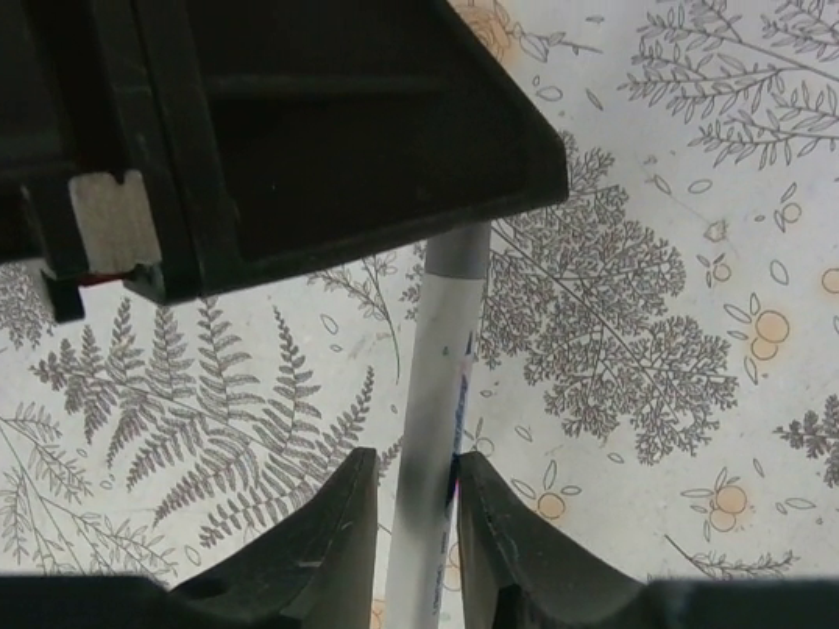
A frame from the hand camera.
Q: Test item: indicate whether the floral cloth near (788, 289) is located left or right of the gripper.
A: right
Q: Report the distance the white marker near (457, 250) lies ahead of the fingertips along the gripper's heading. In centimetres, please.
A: 2.2 cm
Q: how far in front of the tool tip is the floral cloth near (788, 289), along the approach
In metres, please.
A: 0.084 m
